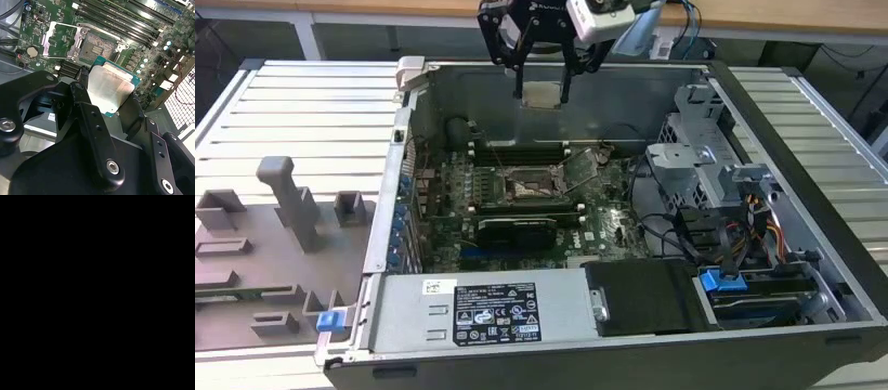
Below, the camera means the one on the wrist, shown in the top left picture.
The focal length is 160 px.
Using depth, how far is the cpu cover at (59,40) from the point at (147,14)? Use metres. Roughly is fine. 0.16 metres.
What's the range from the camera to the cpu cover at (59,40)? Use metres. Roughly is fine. 0.30 metres.
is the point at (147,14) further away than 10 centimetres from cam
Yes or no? Yes.
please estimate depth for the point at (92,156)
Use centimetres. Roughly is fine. 6 centimetres.
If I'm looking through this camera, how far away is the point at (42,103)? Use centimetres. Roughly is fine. 10 centimetres.
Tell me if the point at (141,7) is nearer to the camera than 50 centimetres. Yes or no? Yes.
